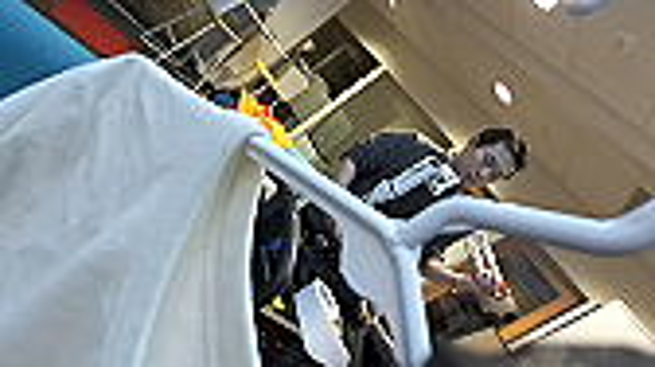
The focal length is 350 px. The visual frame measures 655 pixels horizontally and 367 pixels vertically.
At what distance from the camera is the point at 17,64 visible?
0.655 m

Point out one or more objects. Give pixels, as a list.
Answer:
- garment (107, 216)
- person (411, 181)
- hanger (391, 236)

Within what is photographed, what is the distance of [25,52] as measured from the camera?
0.670 m
